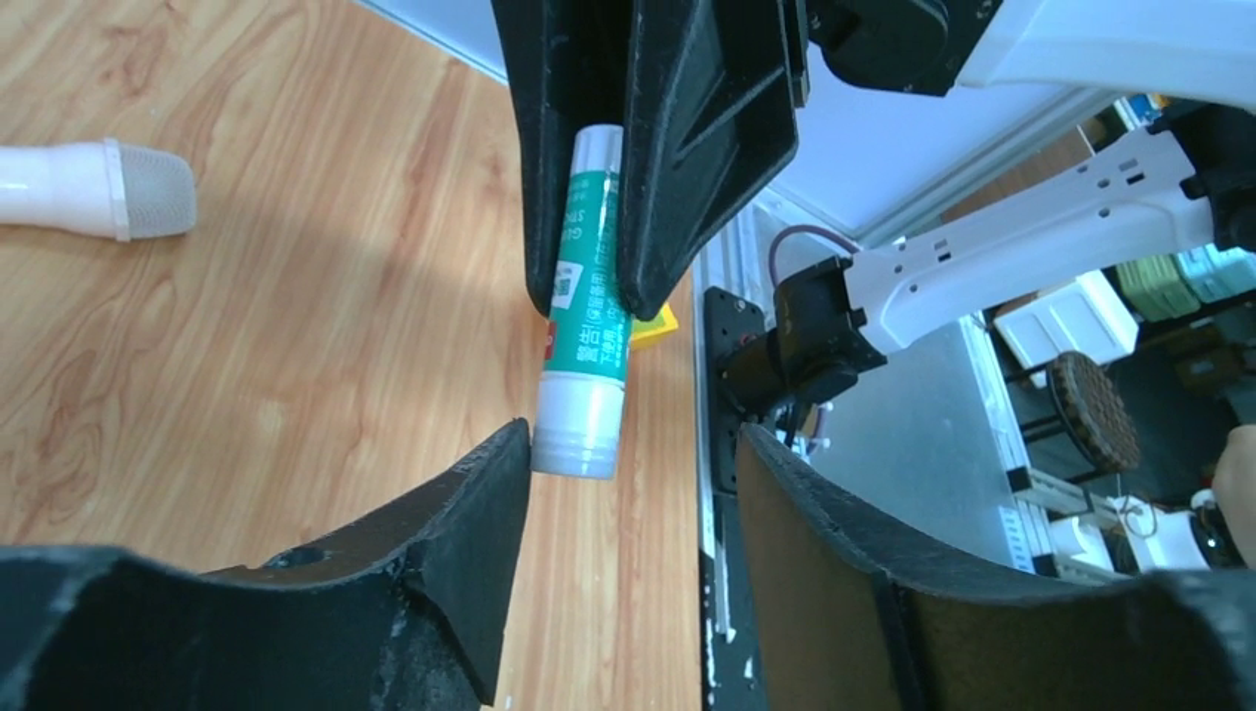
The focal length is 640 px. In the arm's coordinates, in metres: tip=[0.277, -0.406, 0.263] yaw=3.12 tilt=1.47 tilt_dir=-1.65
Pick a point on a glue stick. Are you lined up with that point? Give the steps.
Glue stick: at (590, 322)
Going straight down, the gripper lands at: (373, 614)
Error right in the picture ≈ -0.019 m (measured in the arm's xy plane; from this camera angle, the point appears right of the landing spot)
Error up in the picture ≈ 0.017 m
Picture right, in the arm's axes = (cos(yaw), sin(yaw)) = (cos(3.12), sin(3.12)) = (-1.000, 0.022)
Picture up, in the arm's axes = (-sin(yaw), cos(yaw)) = (-0.022, -1.000)
Move = error right * picture right + error up * picture up = -0.019 * (-1.000, 0.022) + 0.017 * (-0.022, -1.000) = (0.019, -0.017) m
New position = tip + move = (0.277, -0.406) + (0.019, -0.017) = (0.296, -0.423) m
Distance to move = sqrt(0.019^2 + (-0.017)^2) = 0.025 m
Lined up (within 0.02 m)? 0.025 >= 0.02, so no
